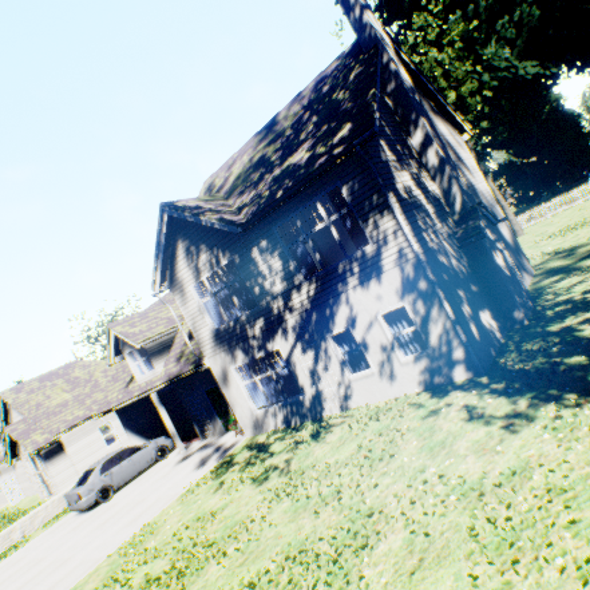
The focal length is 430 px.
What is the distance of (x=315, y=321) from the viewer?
13.8m

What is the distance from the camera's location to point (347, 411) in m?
13.8

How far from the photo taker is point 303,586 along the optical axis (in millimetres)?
6916

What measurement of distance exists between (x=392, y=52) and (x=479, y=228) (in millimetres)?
6681

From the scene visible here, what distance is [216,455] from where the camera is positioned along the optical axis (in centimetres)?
1733

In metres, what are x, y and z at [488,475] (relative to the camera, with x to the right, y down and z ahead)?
(3.19, 2.95, 7.00)

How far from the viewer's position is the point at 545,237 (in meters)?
26.4

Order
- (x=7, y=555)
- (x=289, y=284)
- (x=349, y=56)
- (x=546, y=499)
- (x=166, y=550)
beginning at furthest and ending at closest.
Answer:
(x=7, y=555) → (x=349, y=56) → (x=289, y=284) → (x=166, y=550) → (x=546, y=499)

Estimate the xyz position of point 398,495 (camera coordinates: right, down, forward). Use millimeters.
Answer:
(1883, 3616, 7832)

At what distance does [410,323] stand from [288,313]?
4.13m

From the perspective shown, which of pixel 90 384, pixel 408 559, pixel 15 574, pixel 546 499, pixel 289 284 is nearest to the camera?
pixel 546 499

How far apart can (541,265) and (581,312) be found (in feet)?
29.4

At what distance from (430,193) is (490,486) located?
8.95 metres

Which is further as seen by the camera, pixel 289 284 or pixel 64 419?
pixel 64 419

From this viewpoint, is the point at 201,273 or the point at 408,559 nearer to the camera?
the point at 408,559

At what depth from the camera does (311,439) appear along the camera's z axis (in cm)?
1328

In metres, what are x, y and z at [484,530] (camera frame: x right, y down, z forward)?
(2.63, 3.23, 5.91)

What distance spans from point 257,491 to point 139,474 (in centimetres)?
1234

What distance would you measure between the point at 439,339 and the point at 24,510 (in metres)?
30.8

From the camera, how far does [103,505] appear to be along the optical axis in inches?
759

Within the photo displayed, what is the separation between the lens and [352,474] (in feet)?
31.6

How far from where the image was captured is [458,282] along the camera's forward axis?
11902mm

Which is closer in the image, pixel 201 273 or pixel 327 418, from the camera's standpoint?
pixel 327 418
